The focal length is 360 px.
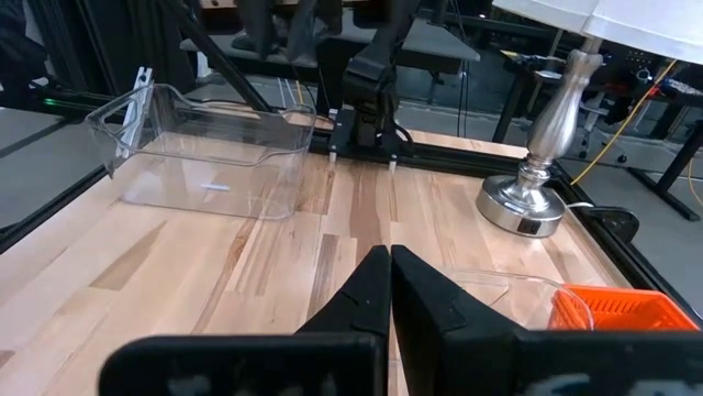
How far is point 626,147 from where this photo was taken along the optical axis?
3.429 m

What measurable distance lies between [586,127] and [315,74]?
3.242 meters

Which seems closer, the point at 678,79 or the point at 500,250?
the point at 500,250

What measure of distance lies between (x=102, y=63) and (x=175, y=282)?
253.3 centimetres

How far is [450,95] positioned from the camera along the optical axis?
11.757 ft

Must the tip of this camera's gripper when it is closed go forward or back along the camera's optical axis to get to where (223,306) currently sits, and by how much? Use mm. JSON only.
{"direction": "forward", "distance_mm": 235}

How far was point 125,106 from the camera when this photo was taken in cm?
54.3

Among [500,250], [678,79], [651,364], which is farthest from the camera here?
[678,79]

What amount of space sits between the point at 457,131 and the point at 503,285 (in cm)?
293.2

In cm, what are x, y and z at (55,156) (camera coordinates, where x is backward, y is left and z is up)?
(-205.4, 177.6, 23.8)

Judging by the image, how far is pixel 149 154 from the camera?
0.419 m

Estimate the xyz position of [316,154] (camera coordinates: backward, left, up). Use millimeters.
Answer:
(-636, 75, 77)

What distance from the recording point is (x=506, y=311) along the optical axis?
390mm

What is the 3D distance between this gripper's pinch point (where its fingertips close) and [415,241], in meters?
0.370

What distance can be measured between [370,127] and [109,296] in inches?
17.49

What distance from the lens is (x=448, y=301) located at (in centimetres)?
6.9

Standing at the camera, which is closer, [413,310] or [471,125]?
[413,310]

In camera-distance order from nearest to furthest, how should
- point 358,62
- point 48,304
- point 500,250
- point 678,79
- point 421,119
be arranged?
point 48,304 → point 500,250 → point 358,62 → point 678,79 → point 421,119

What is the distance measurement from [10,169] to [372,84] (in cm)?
230.8

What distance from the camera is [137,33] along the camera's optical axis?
1.794 feet

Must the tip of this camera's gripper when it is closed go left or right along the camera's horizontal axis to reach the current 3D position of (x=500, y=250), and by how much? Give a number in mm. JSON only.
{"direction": "right", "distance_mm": 181}

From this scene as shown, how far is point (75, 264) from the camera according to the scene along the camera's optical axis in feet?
1.177

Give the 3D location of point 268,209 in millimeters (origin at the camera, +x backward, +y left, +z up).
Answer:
(-470, 120, -16)

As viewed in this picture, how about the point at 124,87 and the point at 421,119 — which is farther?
the point at 421,119

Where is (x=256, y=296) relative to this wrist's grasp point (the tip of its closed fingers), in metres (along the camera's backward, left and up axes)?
(-0.250, 0.115, -0.082)

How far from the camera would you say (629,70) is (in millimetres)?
1982
